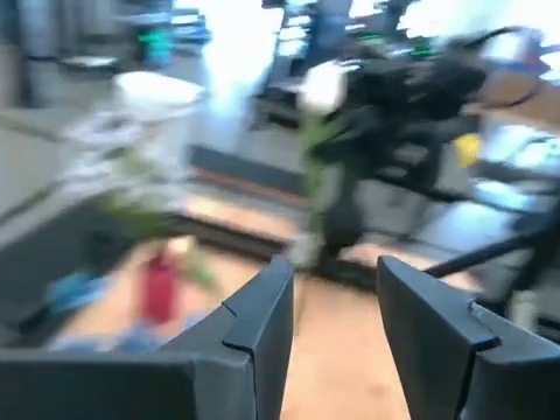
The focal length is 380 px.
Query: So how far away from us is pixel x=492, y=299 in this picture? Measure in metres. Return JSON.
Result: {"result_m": 0.76}
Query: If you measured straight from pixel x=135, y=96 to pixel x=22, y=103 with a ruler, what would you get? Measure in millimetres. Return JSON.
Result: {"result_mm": 1626}
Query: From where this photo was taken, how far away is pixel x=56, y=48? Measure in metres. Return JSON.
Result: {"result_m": 4.03}
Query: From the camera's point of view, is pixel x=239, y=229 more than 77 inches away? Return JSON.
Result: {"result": false}
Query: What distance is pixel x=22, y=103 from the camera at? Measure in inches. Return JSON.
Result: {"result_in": 128}
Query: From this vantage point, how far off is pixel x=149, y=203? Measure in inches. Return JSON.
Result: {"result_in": 19}
